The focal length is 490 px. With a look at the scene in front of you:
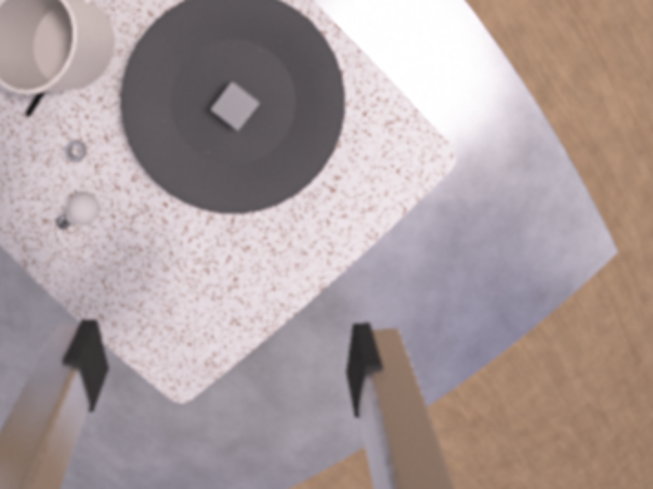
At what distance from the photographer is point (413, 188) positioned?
45.1cm

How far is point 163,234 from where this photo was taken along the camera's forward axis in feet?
1.465

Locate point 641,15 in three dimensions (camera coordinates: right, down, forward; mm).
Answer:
(951, -622, 1117)

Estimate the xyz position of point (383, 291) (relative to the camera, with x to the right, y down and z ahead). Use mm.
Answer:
(58, 47, 485)

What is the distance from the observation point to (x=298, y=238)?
1.502ft

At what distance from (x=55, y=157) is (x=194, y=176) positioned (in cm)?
14.4

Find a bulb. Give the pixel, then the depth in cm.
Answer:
[79,210], 40.0 cm

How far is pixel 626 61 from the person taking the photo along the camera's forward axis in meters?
1.158

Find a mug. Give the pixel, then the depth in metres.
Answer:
(44, 35), 0.369 metres

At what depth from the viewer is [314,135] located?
41.4 centimetres

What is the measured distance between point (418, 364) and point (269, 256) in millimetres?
205

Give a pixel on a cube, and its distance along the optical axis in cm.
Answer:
(236,104), 38.1 cm

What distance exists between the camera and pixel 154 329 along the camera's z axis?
48.0 centimetres

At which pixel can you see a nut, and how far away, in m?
[70, 150], 0.407 m

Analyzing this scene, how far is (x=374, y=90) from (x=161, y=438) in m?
0.456

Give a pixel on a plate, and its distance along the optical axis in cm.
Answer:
(197, 75), 39.7 cm

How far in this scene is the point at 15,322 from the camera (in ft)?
1.541

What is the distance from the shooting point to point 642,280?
1395 mm
